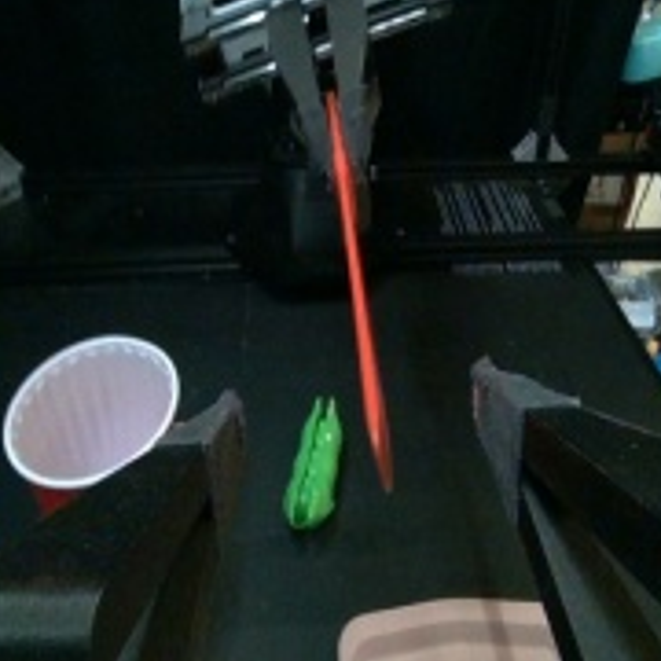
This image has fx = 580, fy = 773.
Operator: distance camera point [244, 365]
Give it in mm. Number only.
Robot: 571
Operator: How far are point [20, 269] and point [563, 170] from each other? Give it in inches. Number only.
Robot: 29.3
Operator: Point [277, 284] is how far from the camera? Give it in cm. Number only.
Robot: 65.2
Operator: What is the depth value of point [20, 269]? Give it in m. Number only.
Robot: 0.681
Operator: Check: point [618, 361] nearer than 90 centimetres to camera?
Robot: Yes
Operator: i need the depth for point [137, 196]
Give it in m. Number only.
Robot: 0.842
